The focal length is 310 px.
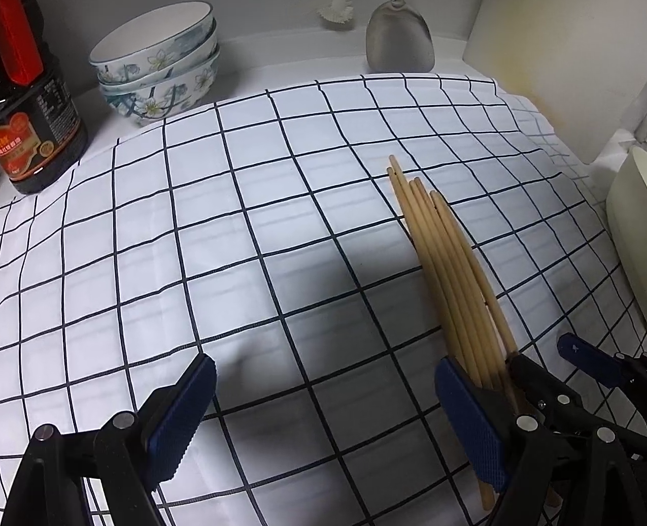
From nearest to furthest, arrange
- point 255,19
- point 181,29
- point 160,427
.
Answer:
point 160,427
point 181,29
point 255,19

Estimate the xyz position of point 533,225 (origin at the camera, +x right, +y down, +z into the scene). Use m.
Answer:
(0.178, -0.034, 0.221)

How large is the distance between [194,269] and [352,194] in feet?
0.384

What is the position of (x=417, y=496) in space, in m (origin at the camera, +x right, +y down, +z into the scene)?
(0.048, 0.117, 0.119)

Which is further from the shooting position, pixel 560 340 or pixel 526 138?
pixel 526 138

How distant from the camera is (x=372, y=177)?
22.5 cm

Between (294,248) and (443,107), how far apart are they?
9.09 inches

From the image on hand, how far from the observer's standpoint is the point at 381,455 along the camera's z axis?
5.16 inches

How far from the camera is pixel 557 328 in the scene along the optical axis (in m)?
0.173

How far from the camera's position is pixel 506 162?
0.843ft

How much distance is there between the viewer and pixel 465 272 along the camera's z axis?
0.187 m

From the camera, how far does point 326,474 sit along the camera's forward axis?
12.4 centimetres

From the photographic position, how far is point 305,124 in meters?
0.240

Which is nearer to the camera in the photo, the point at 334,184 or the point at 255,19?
the point at 334,184

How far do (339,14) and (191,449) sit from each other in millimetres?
433

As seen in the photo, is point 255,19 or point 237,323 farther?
point 255,19

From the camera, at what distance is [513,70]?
0.338m

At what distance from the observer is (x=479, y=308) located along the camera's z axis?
17.4 centimetres

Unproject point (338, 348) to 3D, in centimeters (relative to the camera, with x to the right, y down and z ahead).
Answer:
(0.8, 4.5, 15.9)

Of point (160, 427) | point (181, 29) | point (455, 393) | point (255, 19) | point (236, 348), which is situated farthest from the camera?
point (255, 19)

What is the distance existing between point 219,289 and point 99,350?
0.085 metres

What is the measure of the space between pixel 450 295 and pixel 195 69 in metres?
0.256

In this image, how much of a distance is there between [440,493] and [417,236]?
0.156m
